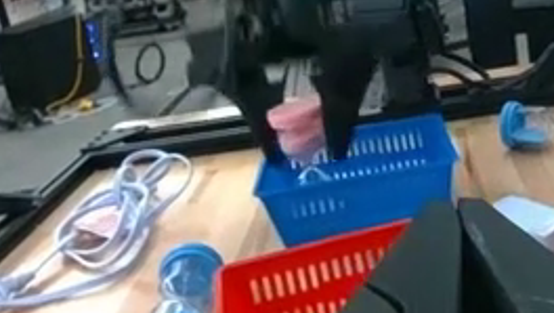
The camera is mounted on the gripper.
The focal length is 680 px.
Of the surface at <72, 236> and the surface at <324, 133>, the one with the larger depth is the surface at <72, 236>.
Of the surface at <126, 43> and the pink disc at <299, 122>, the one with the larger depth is the surface at <126, 43>.
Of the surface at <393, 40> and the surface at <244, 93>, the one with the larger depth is the surface at <393, 40>.
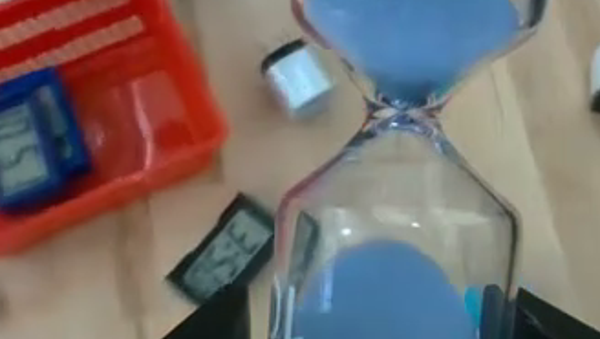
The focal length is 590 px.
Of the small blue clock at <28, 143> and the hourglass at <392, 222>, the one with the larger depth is the small blue clock.
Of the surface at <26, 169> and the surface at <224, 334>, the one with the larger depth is the surface at <26, 169>.
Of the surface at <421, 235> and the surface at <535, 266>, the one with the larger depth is the surface at <535, 266>.
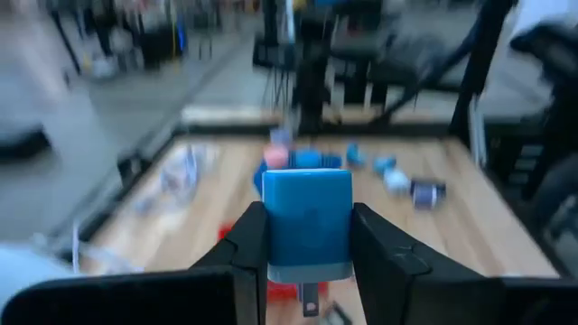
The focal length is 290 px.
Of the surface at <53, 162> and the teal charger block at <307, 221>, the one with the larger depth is the surface at <53, 162>.
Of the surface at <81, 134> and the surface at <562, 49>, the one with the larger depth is the surface at <81, 134>.
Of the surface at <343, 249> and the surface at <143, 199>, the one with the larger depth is the surface at <143, 199>.
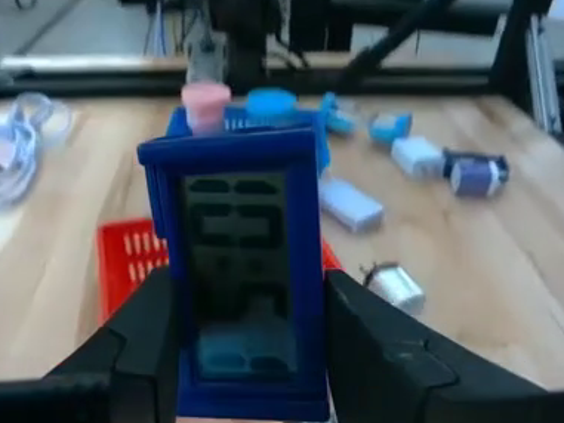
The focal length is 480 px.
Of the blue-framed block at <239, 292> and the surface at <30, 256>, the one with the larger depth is the surface at <30, 256>.
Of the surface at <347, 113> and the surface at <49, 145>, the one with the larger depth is the surface at <347, 113>.
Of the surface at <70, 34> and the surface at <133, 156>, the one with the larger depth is the surface at <70, 34>.
